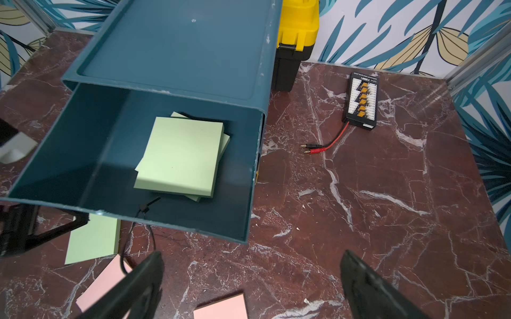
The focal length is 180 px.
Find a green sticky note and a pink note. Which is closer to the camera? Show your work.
Green sticky note: pixel (93, 239), depth ≈ 30.8 cm
Pink note: pixel (229, 308), depth ≈ 27.3 cm
Depths: 27.3 < 30.8
Answer: pink note
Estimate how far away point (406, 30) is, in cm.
42.7
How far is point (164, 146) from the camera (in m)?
0.189
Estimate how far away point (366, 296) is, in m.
0.076
